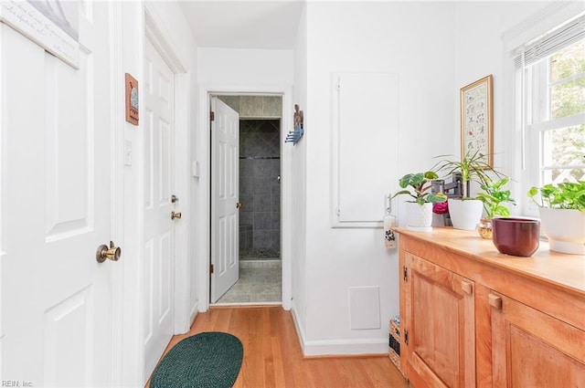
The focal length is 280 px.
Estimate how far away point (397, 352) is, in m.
1.82
